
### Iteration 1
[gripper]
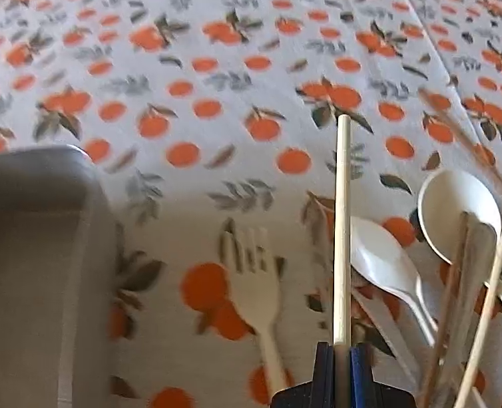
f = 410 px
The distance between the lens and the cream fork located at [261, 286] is 0.21 meters.

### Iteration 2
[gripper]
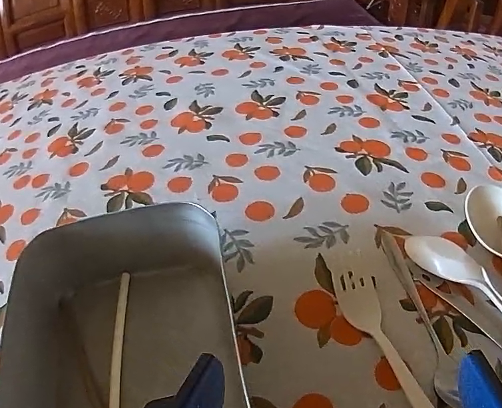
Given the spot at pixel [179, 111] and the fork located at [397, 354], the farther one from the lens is the spot at pixel [179, 111].
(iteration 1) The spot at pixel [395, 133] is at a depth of 0.28 meters.
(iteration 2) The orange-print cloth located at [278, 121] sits 0.40 meters from the camera.
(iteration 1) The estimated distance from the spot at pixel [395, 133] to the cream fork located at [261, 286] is 0.15 meters.
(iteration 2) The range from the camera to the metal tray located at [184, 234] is 0.24 meters.
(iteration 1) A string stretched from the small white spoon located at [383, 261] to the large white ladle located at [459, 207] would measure 0.07 meters.
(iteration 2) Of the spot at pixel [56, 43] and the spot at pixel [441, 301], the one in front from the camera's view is the spot at pixel [441, 301].
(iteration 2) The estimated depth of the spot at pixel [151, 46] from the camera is 0.60 meters.
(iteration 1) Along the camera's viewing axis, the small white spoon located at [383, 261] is 0.20 meters out.
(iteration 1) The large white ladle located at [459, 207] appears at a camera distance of 0.22 meters.
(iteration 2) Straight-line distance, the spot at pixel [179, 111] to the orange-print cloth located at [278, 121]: 0.11 meters.
